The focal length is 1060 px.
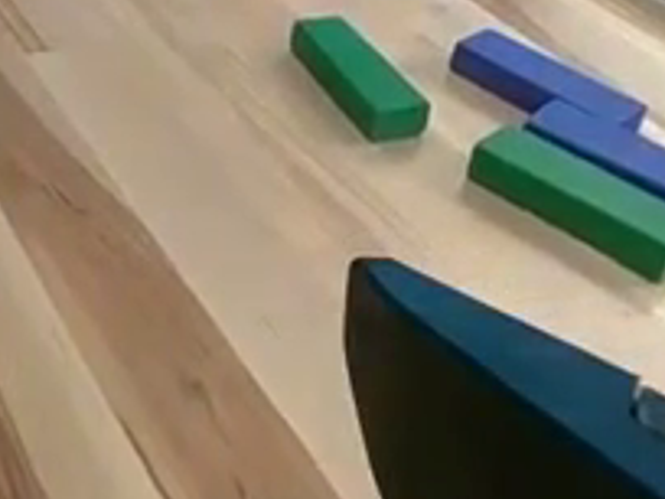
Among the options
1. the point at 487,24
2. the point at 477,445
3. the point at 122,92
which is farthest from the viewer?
the point at 487,24

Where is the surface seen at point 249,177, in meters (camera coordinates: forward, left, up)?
(0.394, 0.031, 0.026)

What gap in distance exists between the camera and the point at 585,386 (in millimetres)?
84

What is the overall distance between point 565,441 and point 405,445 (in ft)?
0.080

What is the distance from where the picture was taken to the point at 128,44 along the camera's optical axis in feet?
1.488

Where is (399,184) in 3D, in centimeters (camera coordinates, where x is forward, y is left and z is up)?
(40.6, -2.3, 2.5)

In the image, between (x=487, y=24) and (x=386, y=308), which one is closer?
(x=386, y=308)

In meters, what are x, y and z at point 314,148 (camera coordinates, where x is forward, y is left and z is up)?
(0.416, 0.008, 0.039)

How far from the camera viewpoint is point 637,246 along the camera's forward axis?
386mm

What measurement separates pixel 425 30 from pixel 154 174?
0.576 ft

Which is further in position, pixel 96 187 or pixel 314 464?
pixel 96 187

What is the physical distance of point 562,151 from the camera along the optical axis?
0.417 metres

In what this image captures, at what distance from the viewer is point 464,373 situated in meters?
0.088

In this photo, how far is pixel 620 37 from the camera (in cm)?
52.5

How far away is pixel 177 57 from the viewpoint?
452mm

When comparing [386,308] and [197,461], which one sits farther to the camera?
[197,461]

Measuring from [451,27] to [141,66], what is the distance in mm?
153

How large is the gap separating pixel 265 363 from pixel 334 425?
2.8cm

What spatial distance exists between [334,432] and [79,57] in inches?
8.41

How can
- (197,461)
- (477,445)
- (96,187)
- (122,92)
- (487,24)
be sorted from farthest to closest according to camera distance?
(487,24) → (122,92) → (96,187) → (197,461) → (477,445)

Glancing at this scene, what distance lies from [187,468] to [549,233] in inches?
6.66

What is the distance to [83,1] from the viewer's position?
0.479 m

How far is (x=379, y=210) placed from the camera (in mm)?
391
